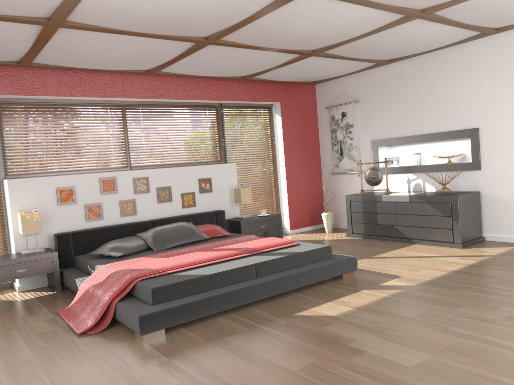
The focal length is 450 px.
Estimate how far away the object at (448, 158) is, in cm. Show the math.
Endpoints: (433, 156), (465, 154)
Actual size ≈ 41.1 cm
Apparent size = √((465 - 433)² + (156 - 154)²) = 32 px
Depth = focal length · actual size / apparent size = 450 · 41.1 / 32 = 578.0 cm
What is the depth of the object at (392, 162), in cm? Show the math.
Endpoints: (386, 158), (399, 158)
Actual size ≈ 18.7 cm
Apparent size = 399 - 386 = 13 px
Depth = focal length · actual size / apparent size = 450 · 18.7 / 13 = 647.3 cm
